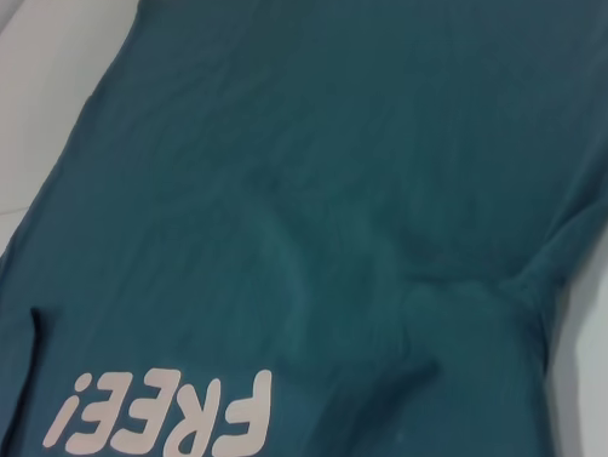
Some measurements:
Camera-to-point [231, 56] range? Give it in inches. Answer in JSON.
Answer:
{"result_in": 26}
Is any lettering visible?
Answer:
Yes, there is pale pink lettering near the bottom.
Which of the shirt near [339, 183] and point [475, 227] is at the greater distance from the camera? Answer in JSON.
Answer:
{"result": "shirt near [339, 183]"}
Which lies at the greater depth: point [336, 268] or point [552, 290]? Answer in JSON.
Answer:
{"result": "point [336, 268]"}
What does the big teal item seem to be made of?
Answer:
Soft fabric
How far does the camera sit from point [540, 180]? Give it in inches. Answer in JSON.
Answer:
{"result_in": 15}
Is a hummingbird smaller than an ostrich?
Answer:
Yes, a hummingbird is far smaller than an ostrich.
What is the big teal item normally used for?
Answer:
Wearing on the body
